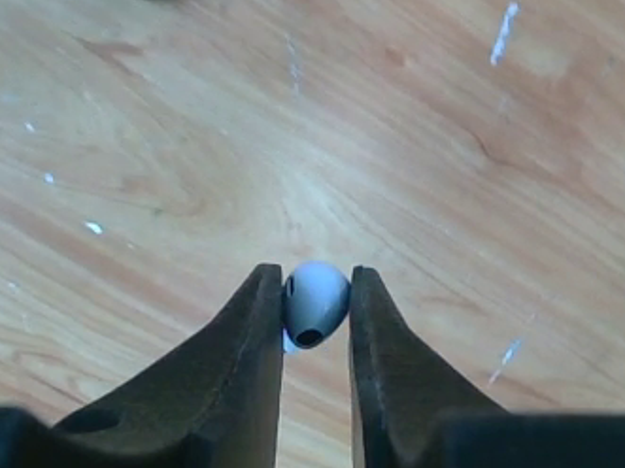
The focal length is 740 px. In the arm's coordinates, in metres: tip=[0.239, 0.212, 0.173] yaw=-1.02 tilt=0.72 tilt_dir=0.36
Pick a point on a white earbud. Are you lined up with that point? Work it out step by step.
White earbud: pixel (314, 289)
Where the gripper would land, going straight down: (317, 287)
Offset right in the image ≈ -0.001 m
Offset up in the image ≈ 0.002 m
Image right, in the arm's axes = (cos(yaw), sin(yaw)) = (cos(-1.02), sin(-1.02)) = (0.523, -0.852)
Image up, in the arm's axes = (-sin(yaw), cos(yaw)) = (0.852, 0.523)
Move = offset right × image right + offset up × image up = -0.001 × (0.523, -0.852) + 0.002 × (0.852, 0.523) = (0.001, 0.002) m
Target = tip + move = (0.239, 0.212) + (0.001, 0.002) = (0.240, 0.214) m
Distance to move = √(0.001² + 0.002²) = 0.002 m
Lined up (within 0.02 m)? 0.002 < 0.02, so yes
